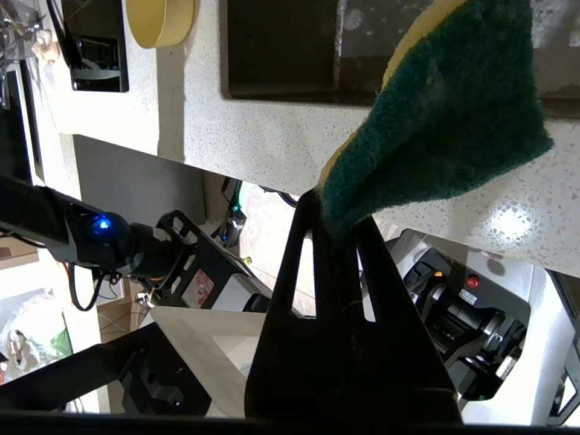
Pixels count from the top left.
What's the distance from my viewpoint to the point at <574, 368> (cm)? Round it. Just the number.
85
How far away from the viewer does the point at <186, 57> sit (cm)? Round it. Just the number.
55
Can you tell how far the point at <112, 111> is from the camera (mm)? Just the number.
777
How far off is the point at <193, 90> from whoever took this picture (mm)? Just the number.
551
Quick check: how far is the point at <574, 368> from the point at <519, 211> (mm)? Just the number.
817
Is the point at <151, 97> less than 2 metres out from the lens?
Yep.
